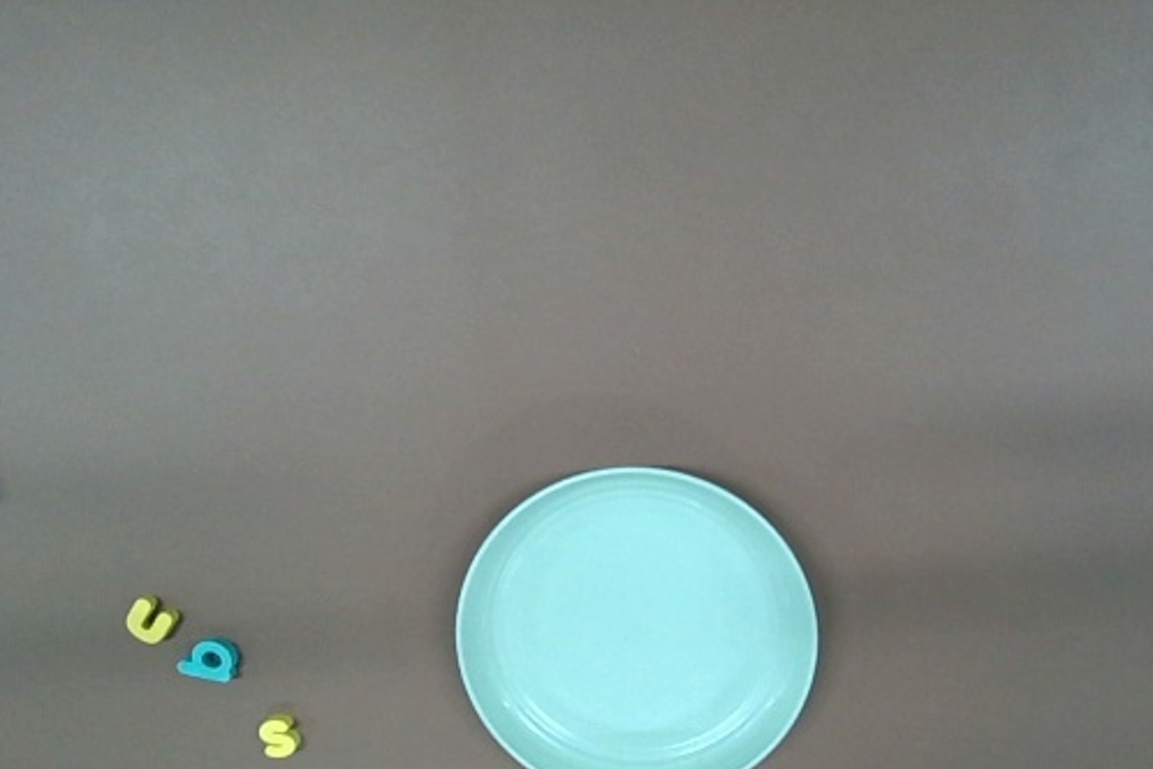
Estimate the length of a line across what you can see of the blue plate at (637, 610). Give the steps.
True size ≈ 20.0 cm
Edge pixels: (457, 635), (816, 635)
Apparent size = 816 - 457 = 359 px
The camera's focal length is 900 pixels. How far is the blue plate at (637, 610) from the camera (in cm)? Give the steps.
Depth = focal length × true size / apparent size = 900 × 20.0 / 359 = 50.1 cm
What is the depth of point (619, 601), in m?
0.511
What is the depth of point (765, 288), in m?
0.466
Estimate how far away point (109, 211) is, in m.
0.470
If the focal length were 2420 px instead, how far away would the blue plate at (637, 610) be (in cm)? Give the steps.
Depth = focal length × true size / apparent size = 2420 × 20.0 / 359 = 134.8 cm
